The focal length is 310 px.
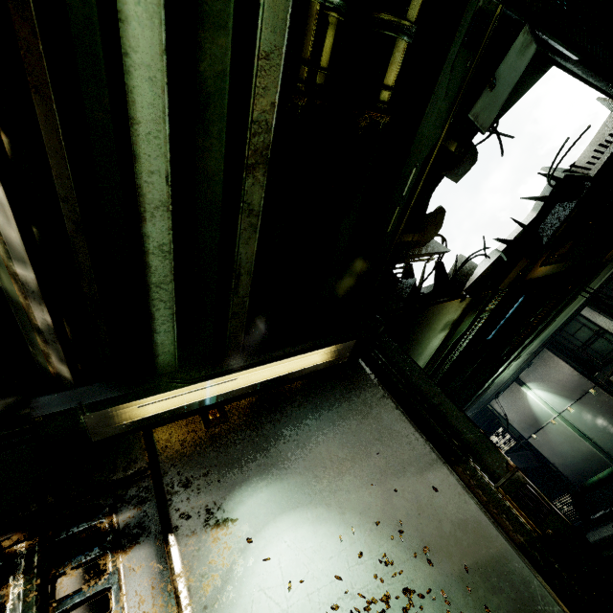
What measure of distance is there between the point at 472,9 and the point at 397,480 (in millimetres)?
2650

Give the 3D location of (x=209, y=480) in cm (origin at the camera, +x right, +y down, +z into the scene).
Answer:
(-50, 90, 159)

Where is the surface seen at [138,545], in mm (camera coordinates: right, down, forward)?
(-717, 1019, 1307)

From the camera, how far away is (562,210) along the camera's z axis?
163 inches

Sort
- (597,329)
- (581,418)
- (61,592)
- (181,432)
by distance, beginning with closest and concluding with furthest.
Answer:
(61,592)
(181,432)
(597,329)
(581,418)

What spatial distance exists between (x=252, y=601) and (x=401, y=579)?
0.70m

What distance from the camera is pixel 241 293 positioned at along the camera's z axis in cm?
149

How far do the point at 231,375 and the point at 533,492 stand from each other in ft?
6.73

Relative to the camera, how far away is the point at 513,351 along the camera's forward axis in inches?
329

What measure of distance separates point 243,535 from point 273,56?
75.7 inches

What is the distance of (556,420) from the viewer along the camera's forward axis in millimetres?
10852

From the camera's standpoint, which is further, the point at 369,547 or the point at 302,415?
the point at 302,415

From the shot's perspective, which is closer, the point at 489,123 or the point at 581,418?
the point at 489,123

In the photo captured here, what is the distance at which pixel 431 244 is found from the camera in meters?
3.15

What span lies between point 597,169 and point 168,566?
548cm

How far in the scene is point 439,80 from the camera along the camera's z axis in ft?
5.96

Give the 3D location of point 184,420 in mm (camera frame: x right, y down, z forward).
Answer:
(-717, 672, 1800)

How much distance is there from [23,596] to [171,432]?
755 millimetres

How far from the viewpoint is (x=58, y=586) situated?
1.19m

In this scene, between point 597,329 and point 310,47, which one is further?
point 597,329

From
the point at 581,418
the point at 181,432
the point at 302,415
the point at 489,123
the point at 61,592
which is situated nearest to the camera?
the point at 61,592

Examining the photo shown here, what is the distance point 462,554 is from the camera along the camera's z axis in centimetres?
159

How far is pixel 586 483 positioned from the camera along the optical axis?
9961mm
